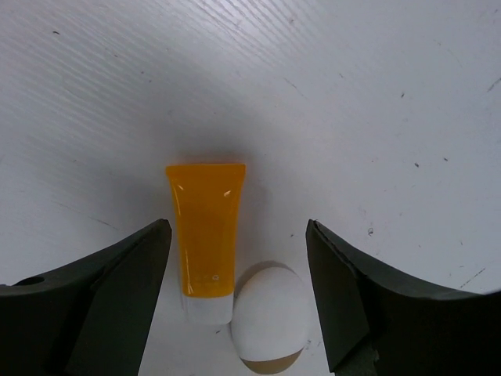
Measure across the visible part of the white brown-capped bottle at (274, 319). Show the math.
Actual size ≈ 5.9 cm
Endpoints: (232, 319), (310, 319)
Size in pixels = 310 - 232 = 78 px
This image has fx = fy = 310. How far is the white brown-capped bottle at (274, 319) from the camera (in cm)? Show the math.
Depth = focal length × actual size / size in pixels = 310 × 5.9 / 78 = 23.4 cm
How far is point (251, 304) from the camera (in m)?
0.215
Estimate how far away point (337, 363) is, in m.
0.099
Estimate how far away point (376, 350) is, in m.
0.069
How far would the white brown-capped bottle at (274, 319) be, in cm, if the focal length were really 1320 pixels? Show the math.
Depth = focal length × actual size / size in pixels = 1320 × 5.9 / 78 = 99.8 cm
